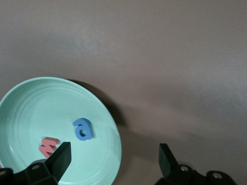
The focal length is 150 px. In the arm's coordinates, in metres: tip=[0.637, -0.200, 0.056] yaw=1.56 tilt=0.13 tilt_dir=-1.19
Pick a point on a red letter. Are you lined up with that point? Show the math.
Red letter: at (48, 145)
Spot straight below the gripper: (120, 138)
Offset right in the picture ≈ -0.117 m
Offset up in the picture ≈ -0.025 m
Picture right, in the arm's axes = (cos(yaw), sin(yaw)) = (cos(1.56), sin(1.56)) = (0.011, 1.000)
Picture up, in the arm's axes = (-sin(yaw), cos(yaw)) = (-1.000, 0.011)
Move = offset right × picture right + offset up × picture up = -0.117 × (0.011, 1.000) + (-0.025) × (-1.000, 0.011) = (0.024, -0.117) m
Goal = tip + move = (0.637, -0.200) + (0.024, -0.117) = (0.661, -0.317) m
Distance to move = √(0.024² + (-0.117)²) = 0.119 m
Lined up (within 0.02 m)? 0.119 ≥ 0.02, so no
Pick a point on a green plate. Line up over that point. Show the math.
Green plate: at (31, 104)
Spot straight below the gripper: (120, 138)
Offset right in the picture ≈ -0.144 m
Offset up in the picture ≈ 0.040 m
Picture right, in the arm's axes = (cos(yaw), sin(yaw)) = (cos(1.56), sin(1.56)) = (0.011, 1.000)
Picture up, in the arm's axes = (-sin(yaw), cos(yaw)) = (-1.000, 0.011)
Move = offset right × picture right + offset up × picture up = -0.144 × (0.011, 1.000) + 0.040 × (-1.000, 0.011) = (-0.042, -0.144) m
Goal = tip + move = (0.637, -0.200) + (-0.042, -0.144) = (0.595, -0.344) m
Distance to move = √((-0.042)² + (-0.144)²) = 0.150 m
Already lined up (within 0.02 m)? 0.150 ≥ 0.02, so no
